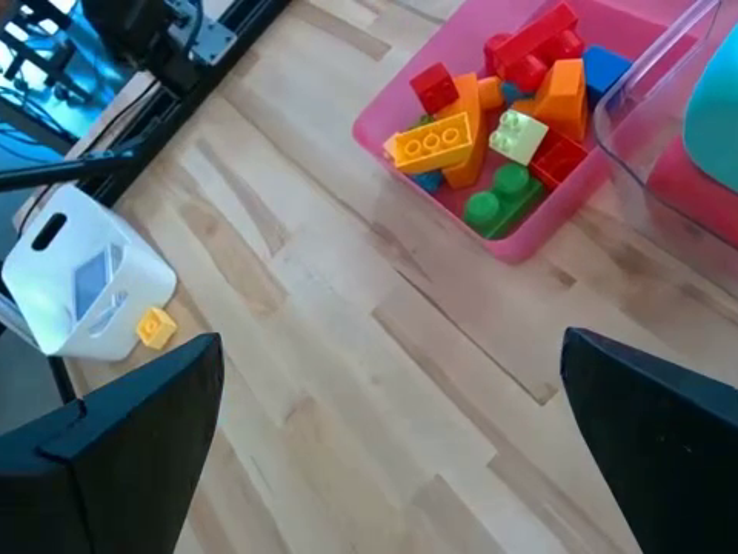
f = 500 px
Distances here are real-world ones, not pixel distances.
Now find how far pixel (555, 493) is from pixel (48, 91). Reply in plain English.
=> 312.8 cm or so.
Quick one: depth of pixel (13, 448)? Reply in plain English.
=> 5.9 cm.
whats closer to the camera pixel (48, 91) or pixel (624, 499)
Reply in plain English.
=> Pixel (624, 499) is closer to the camera.
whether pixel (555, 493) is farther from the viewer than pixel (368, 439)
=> No
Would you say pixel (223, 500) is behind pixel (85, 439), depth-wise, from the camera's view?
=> Yes
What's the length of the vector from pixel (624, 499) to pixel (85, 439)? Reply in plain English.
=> It comes to 9.3 cm.
